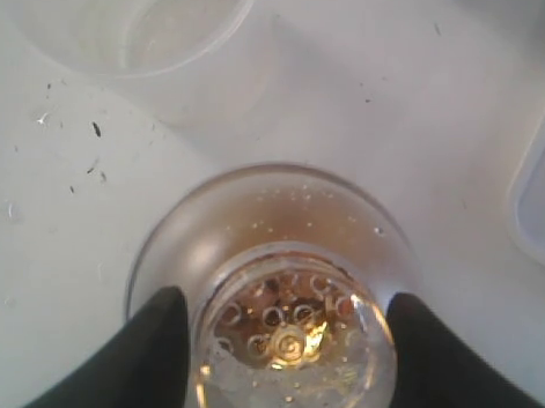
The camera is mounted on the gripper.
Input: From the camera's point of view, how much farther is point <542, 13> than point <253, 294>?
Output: 20.8 cm
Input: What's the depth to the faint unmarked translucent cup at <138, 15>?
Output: 32.9 cm
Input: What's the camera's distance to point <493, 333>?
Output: 31.0 cm
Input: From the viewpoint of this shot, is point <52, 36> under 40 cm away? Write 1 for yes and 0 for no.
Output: 1
